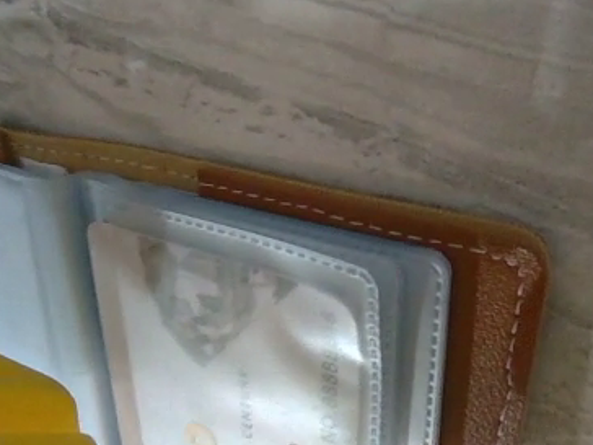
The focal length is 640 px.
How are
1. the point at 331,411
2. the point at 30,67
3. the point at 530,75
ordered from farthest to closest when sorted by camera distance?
1. the point at 30,67
2. the point at 331,411
3. the point at 530,75

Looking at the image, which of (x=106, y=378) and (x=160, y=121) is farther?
(x=106, y=378)

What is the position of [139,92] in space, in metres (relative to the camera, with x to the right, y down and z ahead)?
(-0.027, -0.022, 0.112)

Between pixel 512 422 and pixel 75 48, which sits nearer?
pixel 512 422

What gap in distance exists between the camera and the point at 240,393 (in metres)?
0.110

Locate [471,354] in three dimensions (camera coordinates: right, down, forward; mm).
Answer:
(26, 20, 92)

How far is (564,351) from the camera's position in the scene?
0.287ft

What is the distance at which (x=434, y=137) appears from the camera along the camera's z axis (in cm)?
8.7

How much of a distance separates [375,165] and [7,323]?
0.309 feet

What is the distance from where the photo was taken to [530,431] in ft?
0.313

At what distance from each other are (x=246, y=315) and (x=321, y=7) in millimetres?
48

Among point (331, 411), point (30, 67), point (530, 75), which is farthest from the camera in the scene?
point (30, 67)

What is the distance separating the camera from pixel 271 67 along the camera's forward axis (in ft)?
0.317

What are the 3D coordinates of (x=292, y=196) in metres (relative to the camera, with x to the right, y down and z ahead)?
(0.000, -0.004, 0.100)

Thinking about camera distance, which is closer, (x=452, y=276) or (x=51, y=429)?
(x=452, y=276)

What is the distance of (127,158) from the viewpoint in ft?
0.383

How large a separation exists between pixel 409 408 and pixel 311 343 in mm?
18

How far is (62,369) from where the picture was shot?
5.35 inches

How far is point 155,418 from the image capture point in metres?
0.125

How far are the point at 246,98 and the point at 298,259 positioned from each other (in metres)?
0.027

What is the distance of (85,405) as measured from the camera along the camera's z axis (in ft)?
0.445

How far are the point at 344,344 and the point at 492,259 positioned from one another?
0.99 inches
